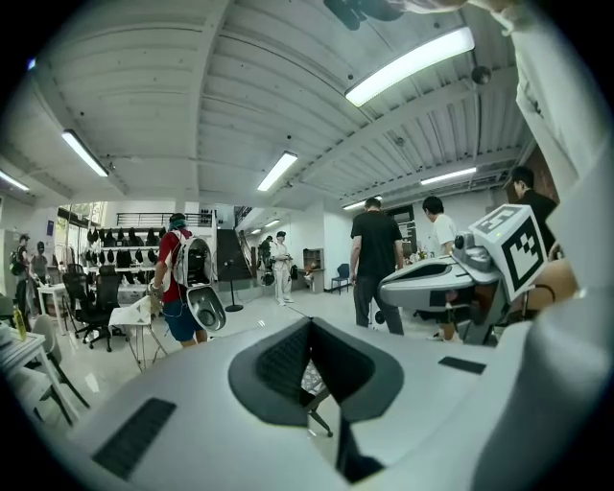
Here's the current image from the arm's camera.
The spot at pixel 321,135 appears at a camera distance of 5.9 ft.
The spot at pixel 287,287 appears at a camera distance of 10.9 ft.
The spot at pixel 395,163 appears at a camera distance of 7.8 ft.
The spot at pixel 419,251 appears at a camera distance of 9.7 ft.
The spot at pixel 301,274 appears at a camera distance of 14.9 ft.
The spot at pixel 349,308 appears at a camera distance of 9.0 ft.
